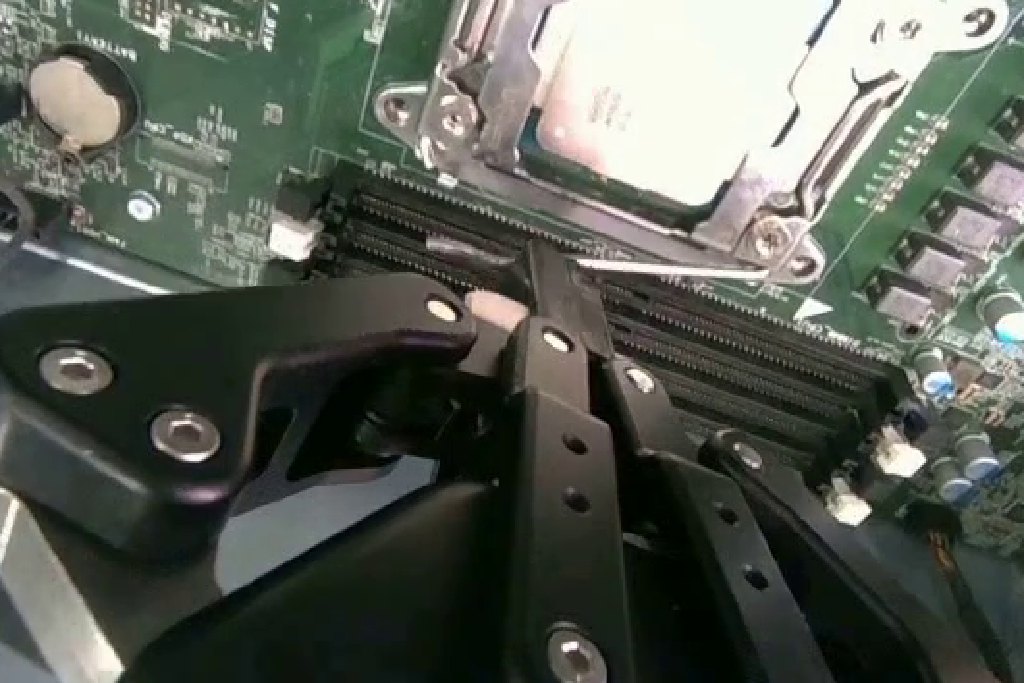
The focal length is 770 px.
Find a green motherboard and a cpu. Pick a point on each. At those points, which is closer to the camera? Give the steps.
Green motherboard: pixel (251, 83), depth ~ 16.3 cm
Cpu: pixel (685, 60), depth ~ 14.1 cm
Compare the depths: 14.1 < 16.3
Closer: cpu
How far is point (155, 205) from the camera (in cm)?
18.5
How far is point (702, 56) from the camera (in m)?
0.140
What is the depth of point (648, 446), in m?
0.106
